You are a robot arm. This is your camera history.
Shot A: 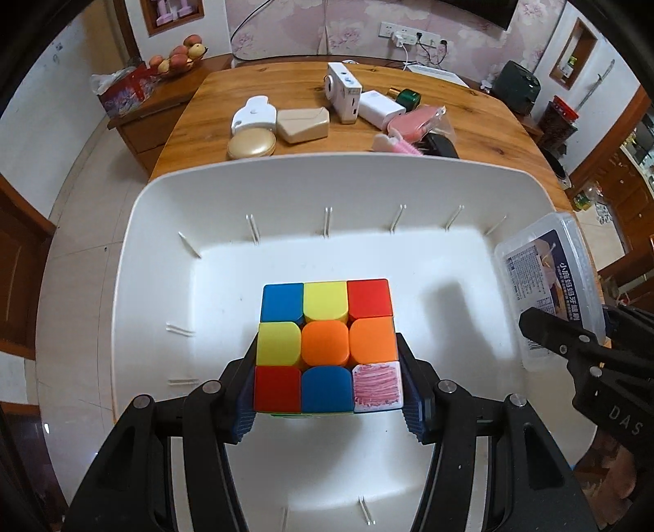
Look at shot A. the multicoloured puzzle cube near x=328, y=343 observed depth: 9 cm
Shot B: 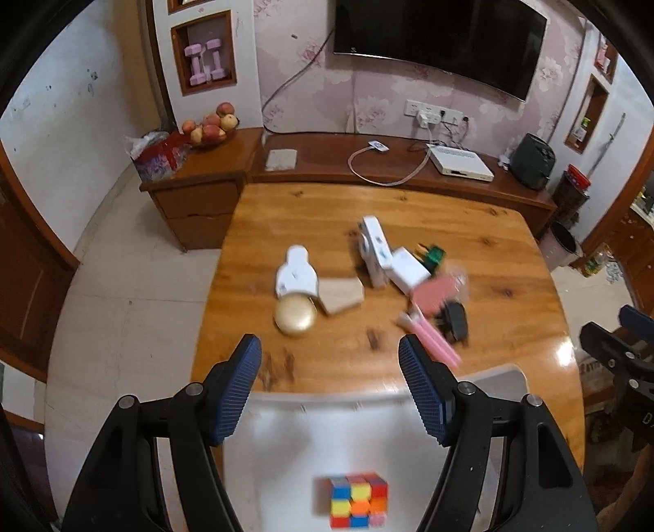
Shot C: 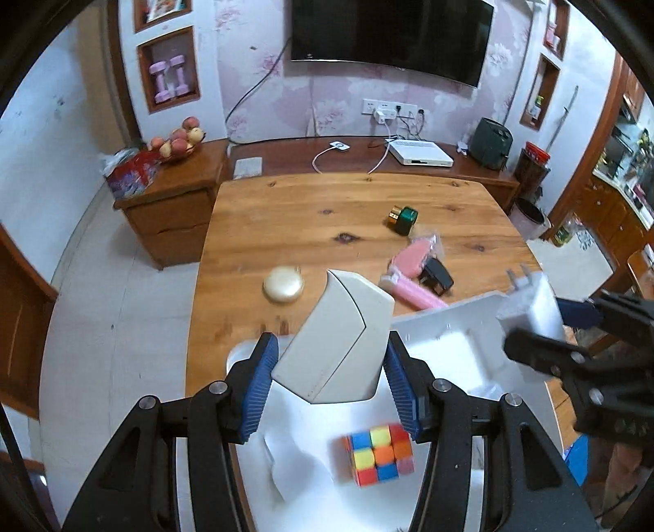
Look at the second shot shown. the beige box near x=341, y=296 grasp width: 6 cm
